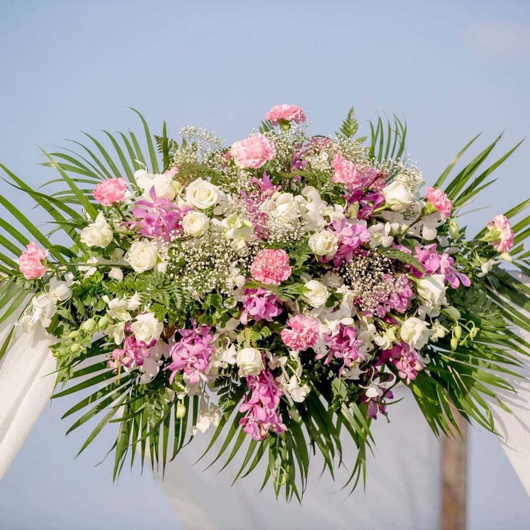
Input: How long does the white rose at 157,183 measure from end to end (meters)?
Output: roughly 0.07 m
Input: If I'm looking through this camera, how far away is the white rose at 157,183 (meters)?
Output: roughly 1.66 m
